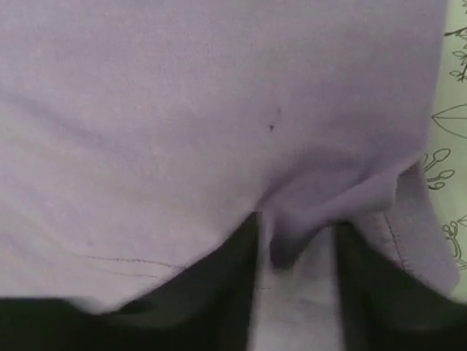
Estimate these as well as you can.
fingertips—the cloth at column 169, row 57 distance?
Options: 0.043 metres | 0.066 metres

0.066 metres

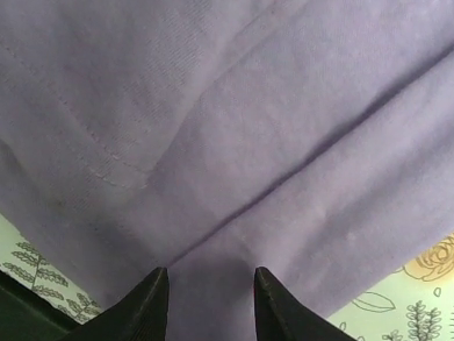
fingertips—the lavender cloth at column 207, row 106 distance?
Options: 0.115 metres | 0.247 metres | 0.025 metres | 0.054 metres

0.054 metres

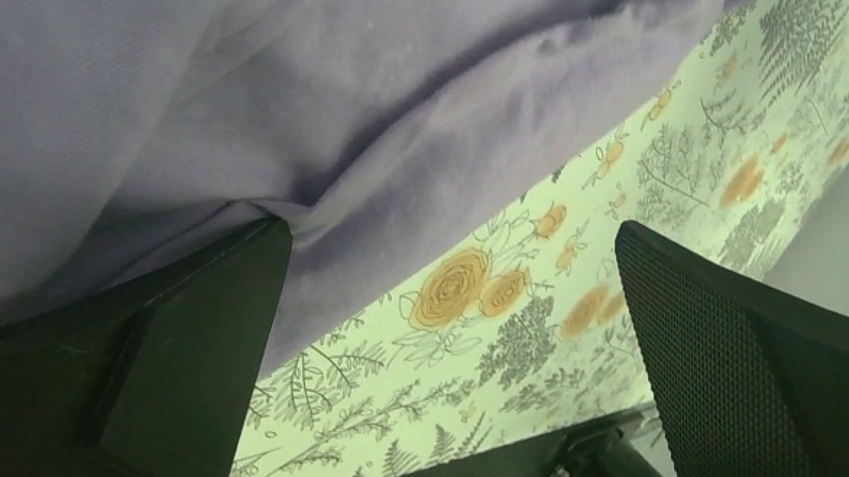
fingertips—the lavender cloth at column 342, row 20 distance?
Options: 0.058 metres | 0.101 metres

0.058 metres

